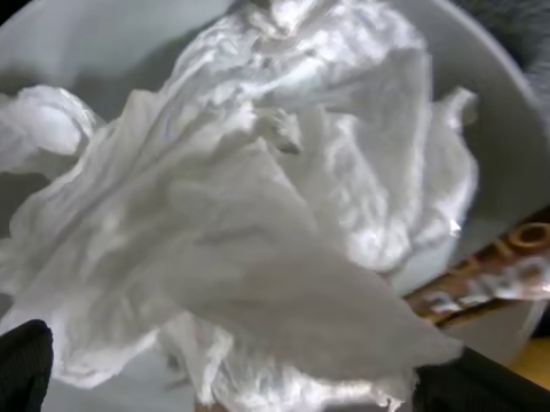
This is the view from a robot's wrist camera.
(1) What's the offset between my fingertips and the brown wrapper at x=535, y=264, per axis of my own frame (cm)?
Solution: 7.4 right, 2.1 up, 0.3 forward
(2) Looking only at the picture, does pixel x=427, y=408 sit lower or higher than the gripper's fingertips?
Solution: lower
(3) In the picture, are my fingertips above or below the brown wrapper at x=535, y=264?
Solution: below
